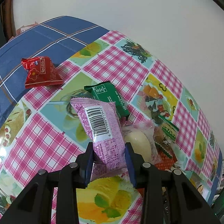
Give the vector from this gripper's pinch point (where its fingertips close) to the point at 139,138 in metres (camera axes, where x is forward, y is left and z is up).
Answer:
(0.025, -0.046, 0.003)

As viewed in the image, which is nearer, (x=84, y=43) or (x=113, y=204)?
(x=113, y=204)

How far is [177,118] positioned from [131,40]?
27.6 centimetres

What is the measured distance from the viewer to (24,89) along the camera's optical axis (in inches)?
5.99

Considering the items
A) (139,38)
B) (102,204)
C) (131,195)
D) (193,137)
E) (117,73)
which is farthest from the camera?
(139,38)

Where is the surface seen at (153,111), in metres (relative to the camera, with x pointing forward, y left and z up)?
(0.229, -0.094, 0.002)

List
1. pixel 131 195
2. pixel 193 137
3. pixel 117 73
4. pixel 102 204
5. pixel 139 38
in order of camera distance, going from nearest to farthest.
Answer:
pixel 102 204, pixel 131 195, pixel 117 73, pixel 193 137, pixel 139 38

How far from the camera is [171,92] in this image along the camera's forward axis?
268 millimetres

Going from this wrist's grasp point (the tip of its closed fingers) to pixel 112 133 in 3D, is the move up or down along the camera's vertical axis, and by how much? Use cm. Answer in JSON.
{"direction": "up", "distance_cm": 2.0}

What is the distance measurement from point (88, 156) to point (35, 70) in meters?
0.159

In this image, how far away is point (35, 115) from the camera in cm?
14.6

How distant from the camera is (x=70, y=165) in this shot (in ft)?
0.229

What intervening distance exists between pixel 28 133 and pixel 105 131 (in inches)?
5.30

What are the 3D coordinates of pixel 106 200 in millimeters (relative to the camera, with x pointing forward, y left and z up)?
(135, 8, -153)

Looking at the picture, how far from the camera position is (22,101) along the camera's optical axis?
14.4 cm

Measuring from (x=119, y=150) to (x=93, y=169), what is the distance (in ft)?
0.113

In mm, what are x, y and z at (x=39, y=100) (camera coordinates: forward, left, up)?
(157, 131, 22)

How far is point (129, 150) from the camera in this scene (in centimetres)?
9.6

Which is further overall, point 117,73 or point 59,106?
point 117,73

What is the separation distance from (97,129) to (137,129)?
0.272ft

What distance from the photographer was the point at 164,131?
19.2cm

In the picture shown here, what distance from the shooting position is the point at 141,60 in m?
0.265

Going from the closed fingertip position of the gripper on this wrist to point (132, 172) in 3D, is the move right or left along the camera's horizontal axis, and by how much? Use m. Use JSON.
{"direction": "right", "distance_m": 0.021}

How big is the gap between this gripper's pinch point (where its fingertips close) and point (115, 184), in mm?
85

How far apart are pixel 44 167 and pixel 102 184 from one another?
9.9cm

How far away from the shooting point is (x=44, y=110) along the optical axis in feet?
0.510
